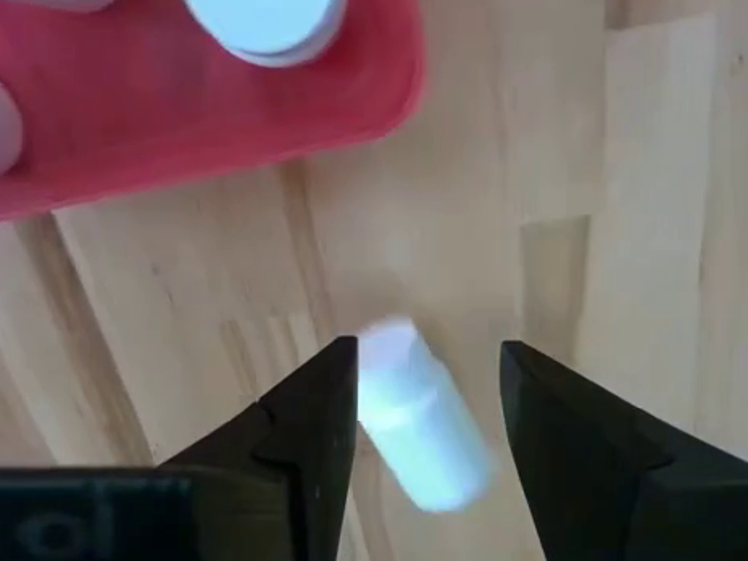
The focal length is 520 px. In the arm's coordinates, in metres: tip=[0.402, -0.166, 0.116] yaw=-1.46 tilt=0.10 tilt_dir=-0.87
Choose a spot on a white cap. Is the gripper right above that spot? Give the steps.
White cap: pixel (273, 23)
Where the gripper would land: (392, 242)
Error right in the picture ~ -0.034 m
Error up in the picture ~ 0.071 m
Picture right, in the arm's axes = (cos(yaw), sin(yaw)) = (cos(-1.46), sin(-1.46)) = (0.111, -0.994)
Picture up, in the arm's axes = (-sin(yaw), cos(yaw)) = (0.994, 0.111)
Move = error right * picture right + error up * picture up = -0.034 * (0.111, -0.994) + 0.071 * (0.994, 0.111) = (0.067, 0.042) m
New position = tip + move = (0.402, -0.166) + (0.067, 0.042) = (0.469, -0.124) m
Distance to move = sqrt(0.067**2 + 0.042**2) = 0.079 m
Lined up (within 0.02 m)? 0.079 >= 0.02, so no
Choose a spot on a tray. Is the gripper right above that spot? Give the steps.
Tray: pixel (153, 113)
Where the gripper would land: (392, 242)
Error right in the picture ~ -0.089 m
Error up in the picture ~ 0.052 m
Picture right, in the arm's axes = (cos(yaw), sin(yaw)) = (cos(-1.46), sin(-1.46)) = (0.111, -0.994)
Picture up, in the arm's axes = (-sin(yaw), cos(yaw)) = (0.994, 0.111)
Move = error right * picture right + error up * picture up = -0.089 * (0.111, -0.994) + 0.052 * (0.994, 0.111) = (0.042, 0.094) m
New position = tip + move = (0.402, -0.166) + (0.042, 0.094) = (0.444, -0.072) m
Distance to move = sqrt(0.042**2 + 0.094**2) = 0.103 m
Lined up (within 0.02 m)? 0.103 >= 0.02, so no
